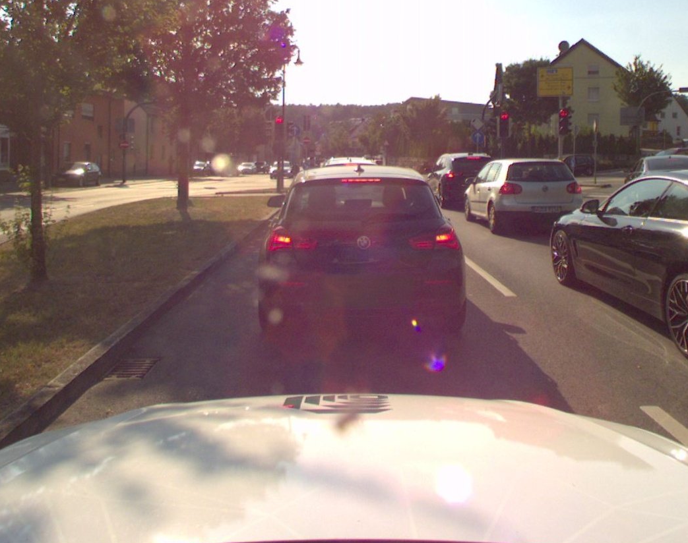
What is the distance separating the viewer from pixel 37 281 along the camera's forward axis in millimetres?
7055

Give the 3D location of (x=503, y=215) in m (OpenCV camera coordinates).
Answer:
(3.02, -1.08, 12.26)

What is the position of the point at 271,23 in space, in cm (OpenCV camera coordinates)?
(-209, -696, 1725)

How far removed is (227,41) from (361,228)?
1068 centimetres

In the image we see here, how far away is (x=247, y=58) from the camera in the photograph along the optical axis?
646 inches

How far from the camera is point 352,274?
497 centimetres

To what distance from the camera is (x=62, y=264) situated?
330 inches

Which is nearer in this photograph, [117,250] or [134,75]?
[117,250]

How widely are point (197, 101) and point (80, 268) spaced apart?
7977 mm

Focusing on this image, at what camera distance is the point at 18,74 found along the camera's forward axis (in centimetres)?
589

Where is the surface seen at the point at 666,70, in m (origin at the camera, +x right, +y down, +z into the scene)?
(29.16, -18.03, 56.45)

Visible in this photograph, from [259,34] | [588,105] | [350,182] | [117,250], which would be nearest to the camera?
[350,182]

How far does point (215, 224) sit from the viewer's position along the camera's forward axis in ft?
44.6

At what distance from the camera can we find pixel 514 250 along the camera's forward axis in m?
10.4

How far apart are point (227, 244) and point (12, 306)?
456cm

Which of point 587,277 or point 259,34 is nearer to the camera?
point 587,277

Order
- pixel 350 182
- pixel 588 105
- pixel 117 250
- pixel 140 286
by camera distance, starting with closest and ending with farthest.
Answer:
pixel 350 182 < pixel 140 286 < pixel 117 250 < pixel 588 105

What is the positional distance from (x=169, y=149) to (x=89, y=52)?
6225 centimetres

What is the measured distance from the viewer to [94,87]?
7.25 metres

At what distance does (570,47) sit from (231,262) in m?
67.1

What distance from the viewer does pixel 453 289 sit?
5.11m

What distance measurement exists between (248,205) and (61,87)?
41.1ft

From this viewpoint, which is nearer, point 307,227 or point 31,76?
point 307,227
